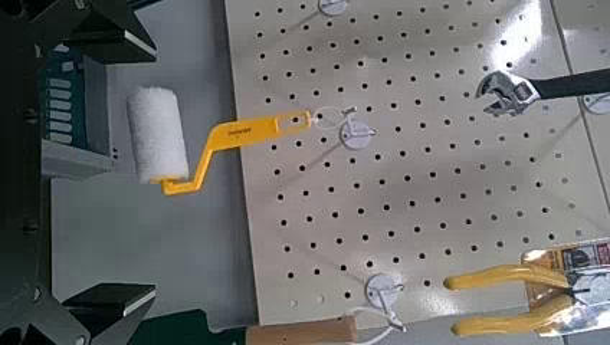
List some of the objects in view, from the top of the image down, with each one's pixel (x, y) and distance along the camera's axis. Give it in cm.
- yellow paint roller: [154, 124], 26.2 cm
- white wall hook: [357, 135], 35.9 cm
- white pegboard: [445, 186], 34.9 cm
- yellow handled pliers: [589, 286], 25.2 cm
- white wall hook: [381, 291], 33.4 cm

